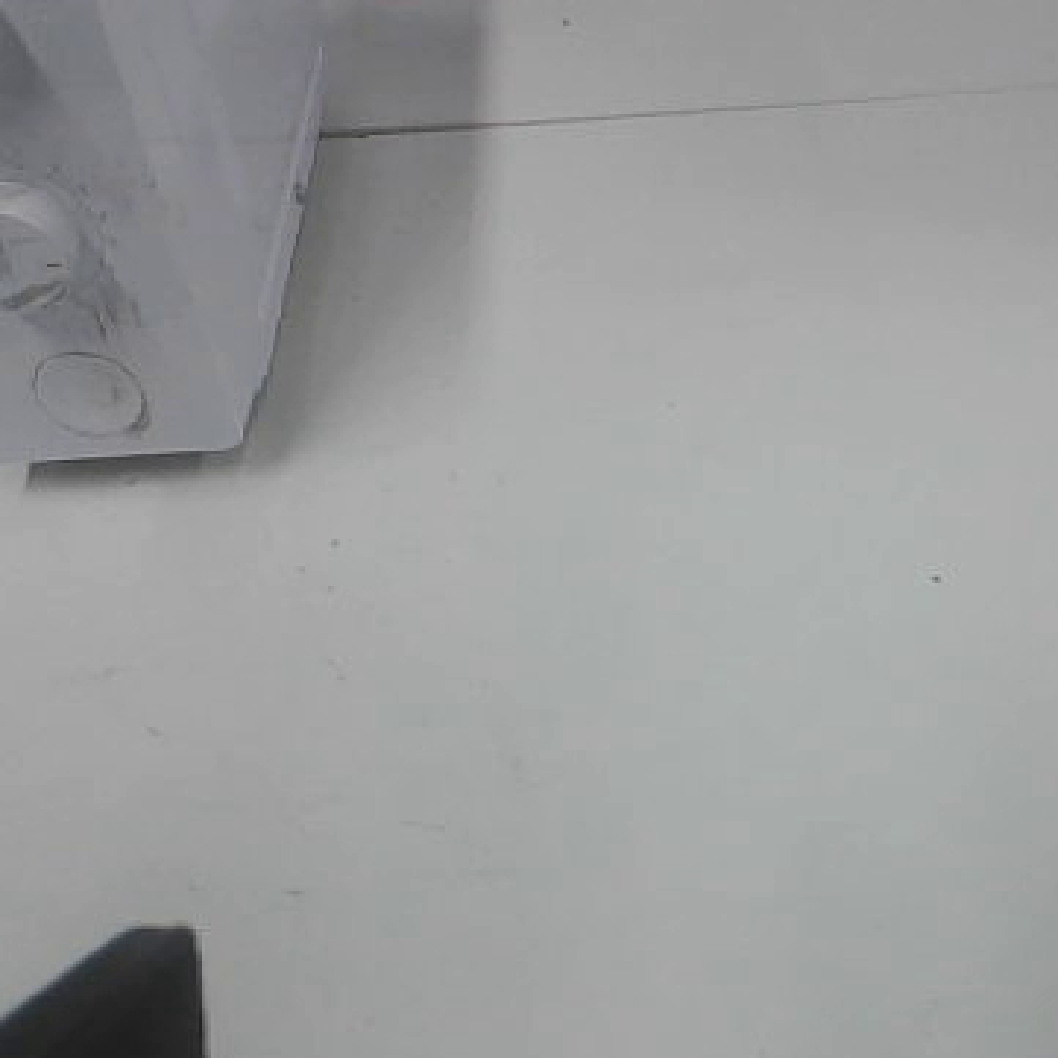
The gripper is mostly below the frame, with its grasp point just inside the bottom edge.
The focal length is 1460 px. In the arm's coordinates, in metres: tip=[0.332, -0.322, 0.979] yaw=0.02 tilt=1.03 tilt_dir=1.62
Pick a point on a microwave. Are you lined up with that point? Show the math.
Microwave: pixel (104, 203)
Going straight down, the gripper lands: below the image
Error right in the image: about -0.171 m
Error up in the image: about 0.336 m
Image right, in the arm's axes = (cos(yaw), sin(yaw)) = (cos(0.02), sin(0.02)) = (1.000, 0.020)
Image up, in the arm's axes = (-sin(yaw), cos(yaw)) = (-0.020, 1.000)
Move = error right * image right + error up * image up = -0.171 * (1.000, 0.020) + 0.336 * (-0.020, 1.000) = (-0.178, 0.333) m
Target = tip + move = (0.332, -0.322) + (-0.178, 0.333) = (0.154, 0.011) m
Length of the move = sqrt((-0.178)^2 + 0.333^2) = 0.378 m
Lined up (within 0.02 m)? 0.378 >= 0.02, so no
